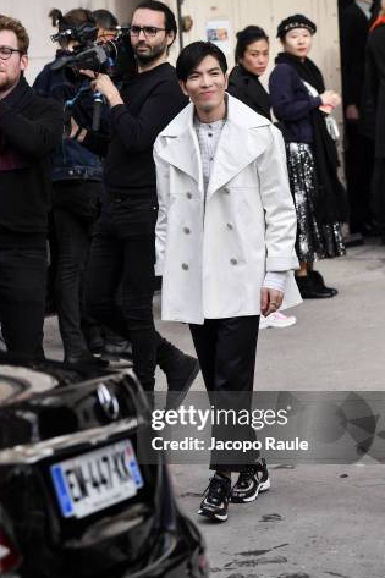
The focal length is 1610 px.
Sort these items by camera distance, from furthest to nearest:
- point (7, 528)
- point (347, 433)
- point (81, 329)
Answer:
point (81, 329), point (347, 433), point (7, 528)

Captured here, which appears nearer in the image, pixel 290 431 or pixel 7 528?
pixel 7 528

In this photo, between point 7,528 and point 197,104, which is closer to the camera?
point 7,528

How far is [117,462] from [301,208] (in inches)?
287

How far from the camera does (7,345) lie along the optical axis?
263 inches

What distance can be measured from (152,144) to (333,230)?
12.5 feet

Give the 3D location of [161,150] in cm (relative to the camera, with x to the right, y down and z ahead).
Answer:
(-12, -56, 656)

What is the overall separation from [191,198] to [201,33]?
19.4 ft

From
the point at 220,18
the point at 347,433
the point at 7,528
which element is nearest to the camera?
the point at 7,528

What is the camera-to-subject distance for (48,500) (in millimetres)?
3680

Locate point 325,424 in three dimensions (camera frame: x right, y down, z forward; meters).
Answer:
(0.66, 0.68, 8.02)

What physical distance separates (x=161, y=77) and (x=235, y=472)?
2.14 m

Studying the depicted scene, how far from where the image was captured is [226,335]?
6463 mm

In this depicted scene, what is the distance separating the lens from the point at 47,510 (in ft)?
12.1

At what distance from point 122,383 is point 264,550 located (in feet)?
6.94

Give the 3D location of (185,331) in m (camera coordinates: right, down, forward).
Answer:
(-0.05, 0.28, 10.47)

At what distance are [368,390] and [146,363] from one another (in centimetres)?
128

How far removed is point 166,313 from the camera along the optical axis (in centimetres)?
658

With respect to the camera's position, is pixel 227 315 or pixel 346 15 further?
pixel 346 15

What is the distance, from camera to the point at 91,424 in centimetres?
387

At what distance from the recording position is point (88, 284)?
7939mm

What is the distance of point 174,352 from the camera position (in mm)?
8279

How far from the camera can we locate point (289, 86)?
36.3 feet
